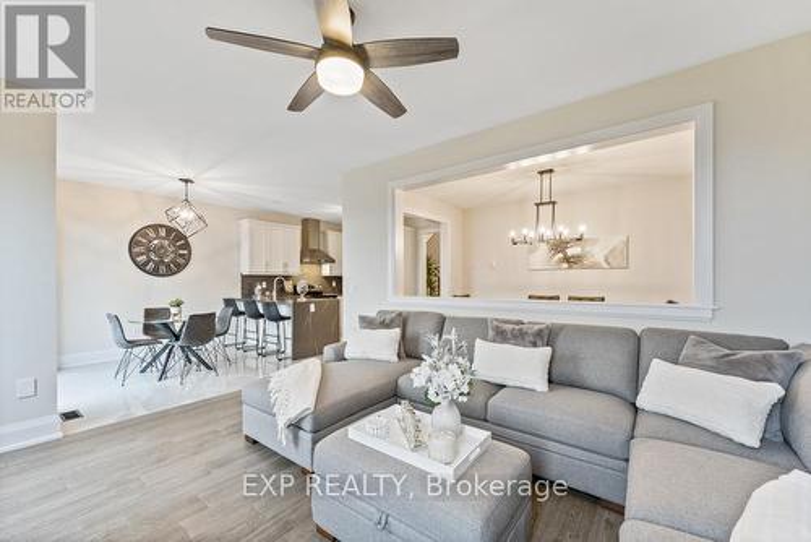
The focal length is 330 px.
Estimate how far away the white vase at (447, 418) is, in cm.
161.6
